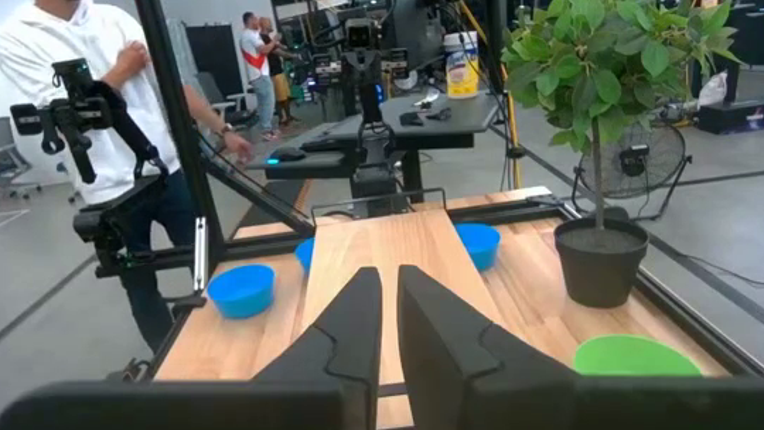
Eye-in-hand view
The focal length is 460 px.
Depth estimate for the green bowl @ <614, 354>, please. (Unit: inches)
20.8
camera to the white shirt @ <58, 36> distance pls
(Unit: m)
1.203
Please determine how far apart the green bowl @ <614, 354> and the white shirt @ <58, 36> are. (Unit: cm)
141.1
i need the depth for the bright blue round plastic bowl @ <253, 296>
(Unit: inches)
29.6
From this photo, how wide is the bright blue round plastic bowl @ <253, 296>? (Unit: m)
0.106
